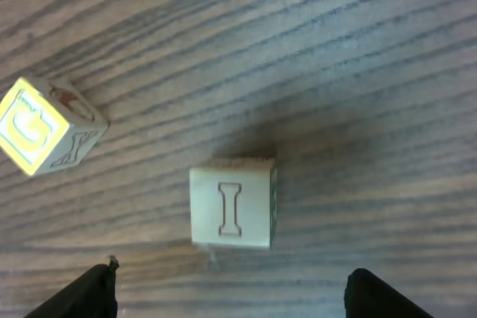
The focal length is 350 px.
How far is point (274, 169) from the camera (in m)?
0.144
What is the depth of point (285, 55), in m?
0.149
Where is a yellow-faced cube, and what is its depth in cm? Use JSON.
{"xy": [46, 126], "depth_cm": 14.0}
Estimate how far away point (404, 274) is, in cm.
15.0
